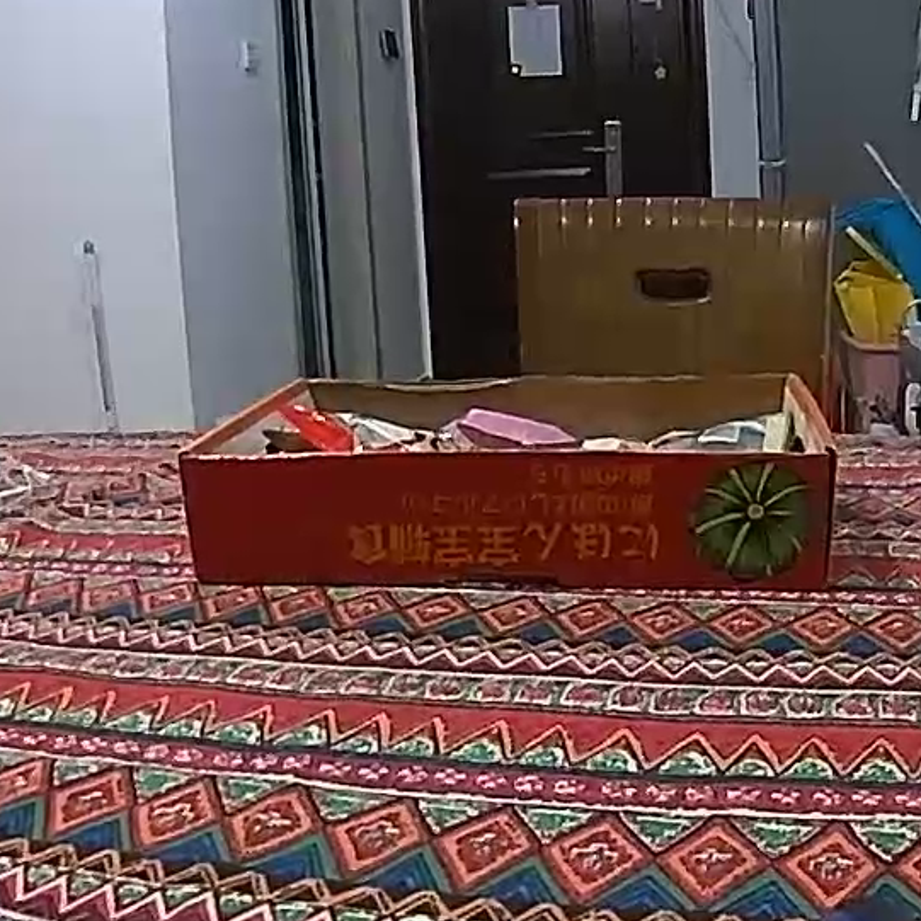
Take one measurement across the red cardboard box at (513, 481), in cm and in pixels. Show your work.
Real span ≈ 32.4 cm
Opposite edges: (181, 481), (833, 481)
Span in pixels = 833 - 181 = 652 px
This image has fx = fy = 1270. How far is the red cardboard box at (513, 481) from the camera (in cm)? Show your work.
Distance from the camera = focal length · real span / span in pixels = 1270 · 32.4 / 652 = 63.1 cm
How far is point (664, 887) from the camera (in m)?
0.36
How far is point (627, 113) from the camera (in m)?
4.75
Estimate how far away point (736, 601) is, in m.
0.59
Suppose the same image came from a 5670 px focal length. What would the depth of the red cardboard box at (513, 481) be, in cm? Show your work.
Distance from the camera = focal length · real span / span in pixels = 5670 · 32.4 / 652 = 281.8 cm
